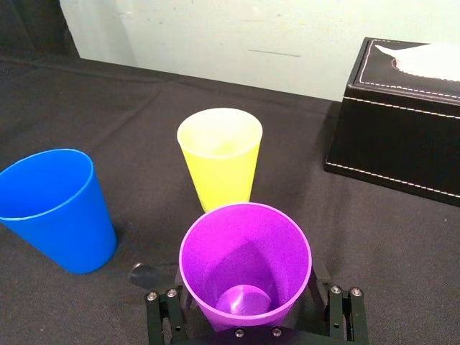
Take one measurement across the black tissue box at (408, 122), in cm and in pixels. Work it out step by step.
Actual span ~ 13.9 cm
Edges: (391, 188), (430, 43)
Span in the image = sqrt((430 - 391)**2 + (188 - 43)**2) = 150 px
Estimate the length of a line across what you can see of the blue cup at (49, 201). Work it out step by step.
Actual span ~ 9.2 cm
Edges: (35, 154), (72, 272)
Span in the image = sqrt((72 - 35)**2 + (272 - 154)**2) = 124 px
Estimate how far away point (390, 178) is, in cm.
26.7
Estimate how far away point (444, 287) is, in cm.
20.4
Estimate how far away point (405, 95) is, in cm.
21.5
